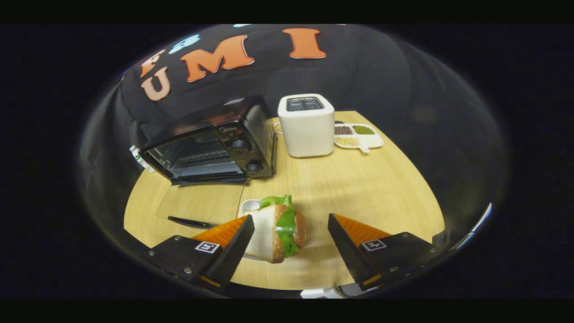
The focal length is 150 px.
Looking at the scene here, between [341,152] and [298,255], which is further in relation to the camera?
[341,152]

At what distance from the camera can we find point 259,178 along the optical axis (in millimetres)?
342

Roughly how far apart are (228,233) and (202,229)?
0.251m

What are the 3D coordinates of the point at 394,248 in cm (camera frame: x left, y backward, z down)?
(-6.5, -6.0, 5.8)

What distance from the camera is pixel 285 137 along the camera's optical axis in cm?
32.2

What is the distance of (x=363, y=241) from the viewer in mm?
81

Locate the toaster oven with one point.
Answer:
(210, 143)

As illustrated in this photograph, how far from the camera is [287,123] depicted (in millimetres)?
286

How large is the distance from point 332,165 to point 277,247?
25.2 cm

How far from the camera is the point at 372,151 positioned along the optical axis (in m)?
0.344

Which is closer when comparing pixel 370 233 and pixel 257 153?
pixel 370 233

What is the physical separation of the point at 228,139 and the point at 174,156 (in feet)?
0.910

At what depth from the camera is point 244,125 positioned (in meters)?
0.213

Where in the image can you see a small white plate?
(248, 207)

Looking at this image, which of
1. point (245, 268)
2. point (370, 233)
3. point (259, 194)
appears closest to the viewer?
point (370, 233)

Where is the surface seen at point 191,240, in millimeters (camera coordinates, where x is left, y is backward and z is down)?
(69, -72, 59)

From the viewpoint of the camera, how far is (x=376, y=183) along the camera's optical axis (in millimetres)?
278

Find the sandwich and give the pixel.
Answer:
(280,229)

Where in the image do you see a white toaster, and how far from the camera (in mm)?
[306, 125], 290 mm

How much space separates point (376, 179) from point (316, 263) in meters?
0.230

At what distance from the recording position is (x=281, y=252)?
0.130 meters
